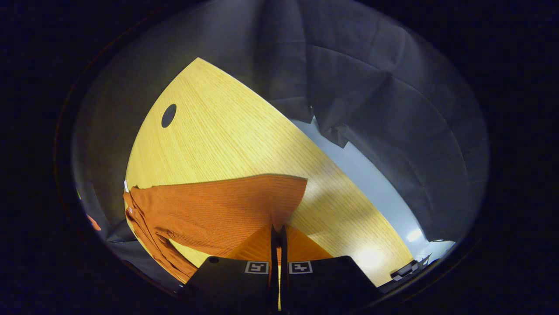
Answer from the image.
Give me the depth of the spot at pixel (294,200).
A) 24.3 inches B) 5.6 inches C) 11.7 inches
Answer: B
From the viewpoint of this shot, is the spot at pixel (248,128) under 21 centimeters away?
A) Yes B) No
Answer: A
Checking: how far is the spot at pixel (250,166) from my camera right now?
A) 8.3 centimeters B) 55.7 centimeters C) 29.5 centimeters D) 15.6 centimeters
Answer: D
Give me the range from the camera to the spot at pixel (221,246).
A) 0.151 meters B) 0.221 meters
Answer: A
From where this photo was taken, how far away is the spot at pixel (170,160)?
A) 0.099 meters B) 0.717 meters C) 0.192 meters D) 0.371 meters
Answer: C
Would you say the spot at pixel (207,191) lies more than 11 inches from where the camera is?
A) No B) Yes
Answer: A
